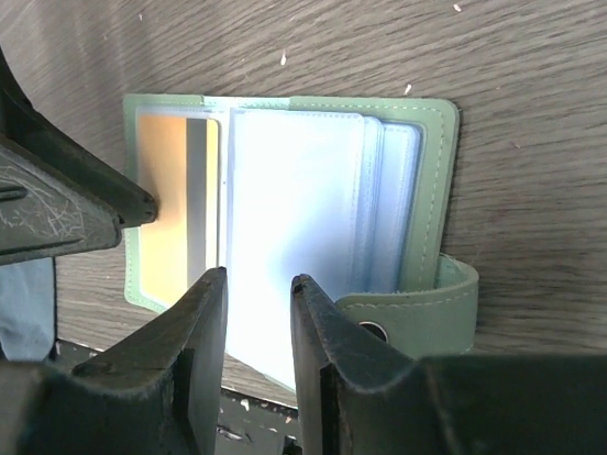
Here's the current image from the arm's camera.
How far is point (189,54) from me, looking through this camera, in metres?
0.196 m.
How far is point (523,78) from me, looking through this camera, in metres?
0.118 m.
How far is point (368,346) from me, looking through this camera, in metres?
0.089 m.
